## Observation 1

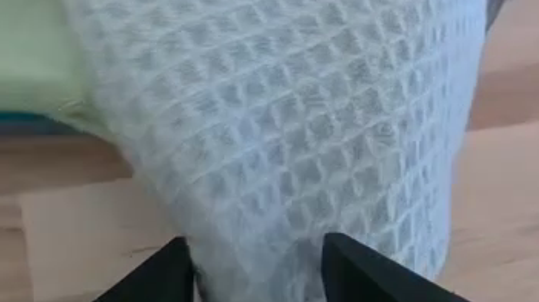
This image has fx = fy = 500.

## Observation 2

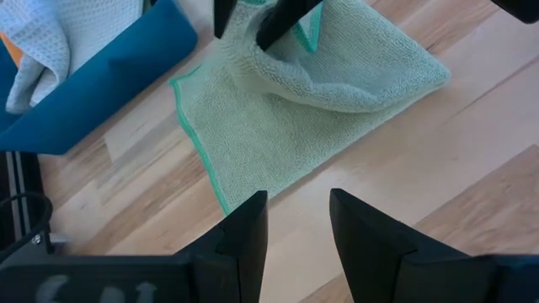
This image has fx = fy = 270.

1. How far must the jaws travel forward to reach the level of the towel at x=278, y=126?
13.7 centimeters.
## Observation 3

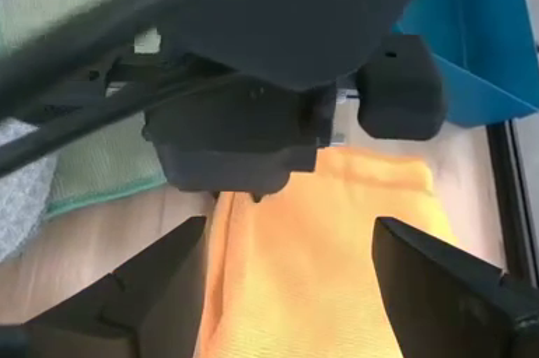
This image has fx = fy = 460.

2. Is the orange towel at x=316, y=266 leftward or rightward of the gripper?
Right.
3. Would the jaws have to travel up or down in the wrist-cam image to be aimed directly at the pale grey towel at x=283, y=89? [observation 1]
Up.
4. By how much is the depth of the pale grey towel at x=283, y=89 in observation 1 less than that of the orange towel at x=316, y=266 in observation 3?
17.6 centimeters.
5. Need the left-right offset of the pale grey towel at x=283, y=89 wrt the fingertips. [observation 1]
Right 0.6 centimeters.
